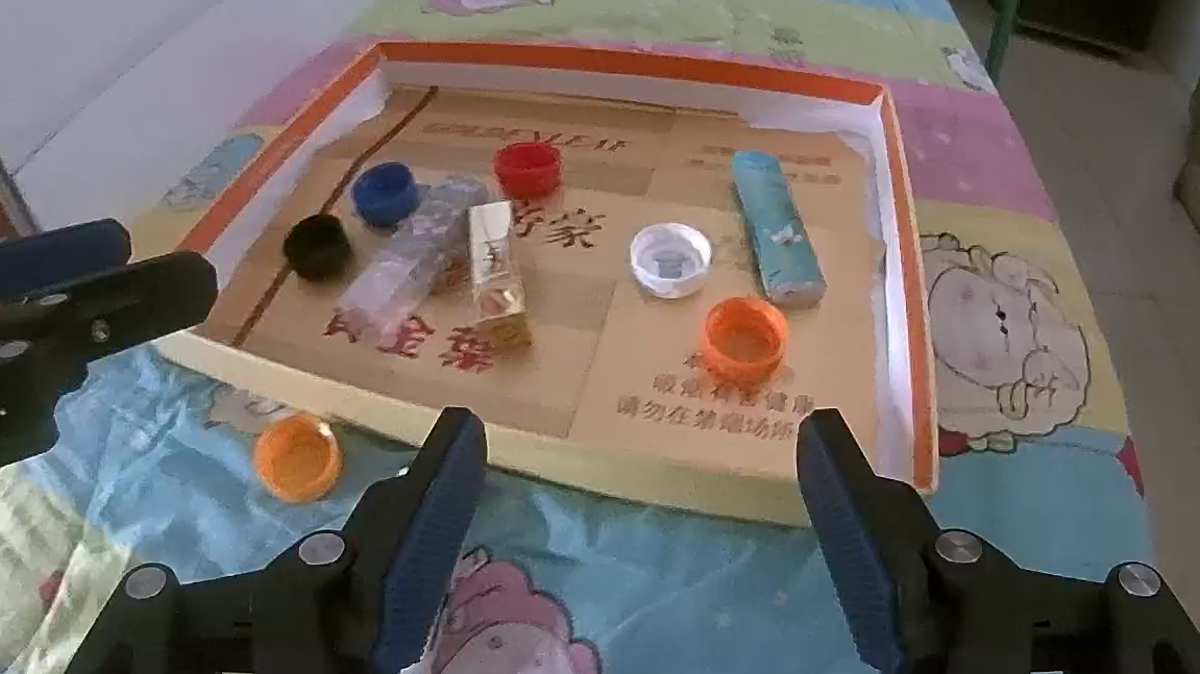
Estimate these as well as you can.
Which side of the photo is the shallow orange-rimmed cardboard tray at 908,292 not on, right or left?
left
Swinging the camera left or right: which one points it more away from the shallow orange-rimmed cardboard tray at 908,292?
left
